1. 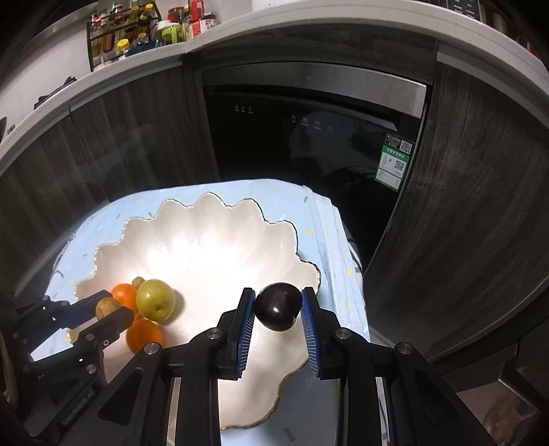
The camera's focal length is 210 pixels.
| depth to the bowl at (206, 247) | 27 centimeters |
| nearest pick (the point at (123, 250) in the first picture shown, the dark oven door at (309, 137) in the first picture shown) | The point at (123, 250) in the first picture shown |
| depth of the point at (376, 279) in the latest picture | 42 centimeters |
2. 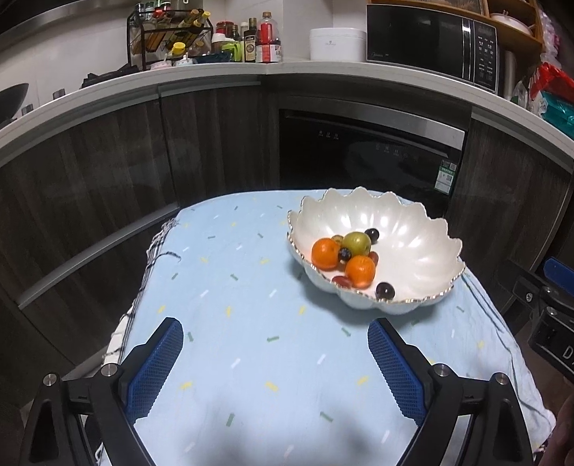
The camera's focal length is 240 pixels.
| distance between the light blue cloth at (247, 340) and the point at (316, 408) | 12 centimeters |
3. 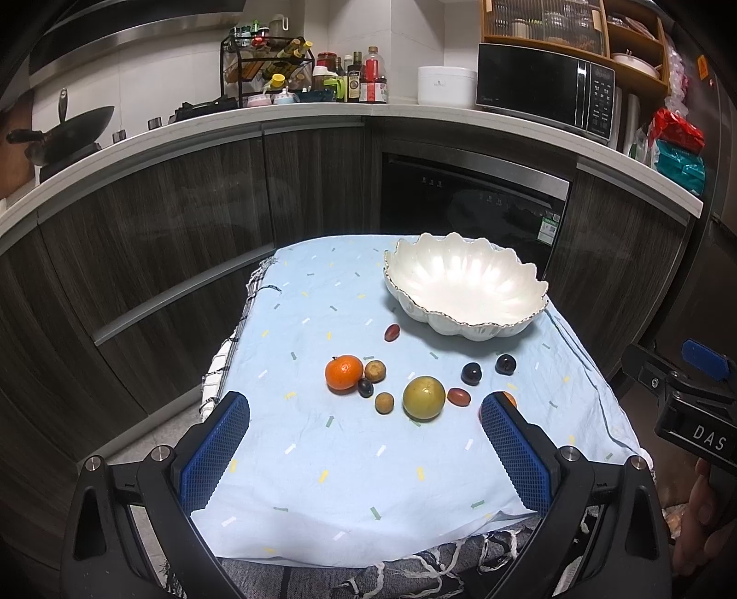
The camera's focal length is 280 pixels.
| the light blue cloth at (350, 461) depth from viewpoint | 26 centimeters |
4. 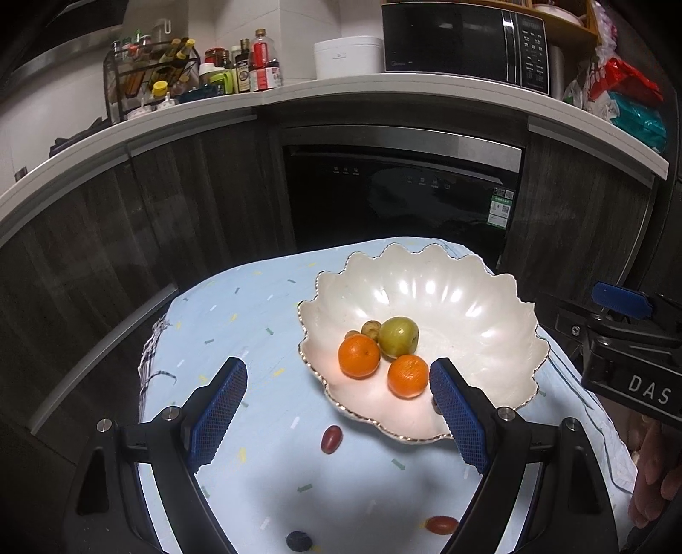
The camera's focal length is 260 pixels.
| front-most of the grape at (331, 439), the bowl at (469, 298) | The grape |
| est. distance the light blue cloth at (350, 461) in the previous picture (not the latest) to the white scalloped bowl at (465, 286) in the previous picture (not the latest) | 38 centimeters |
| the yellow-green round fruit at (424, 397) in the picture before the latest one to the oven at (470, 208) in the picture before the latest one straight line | 61 centimeters |
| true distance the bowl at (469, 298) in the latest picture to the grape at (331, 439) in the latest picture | 26 centimeters |
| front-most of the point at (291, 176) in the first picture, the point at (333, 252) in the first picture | The point at (333, 252) in the first picture |
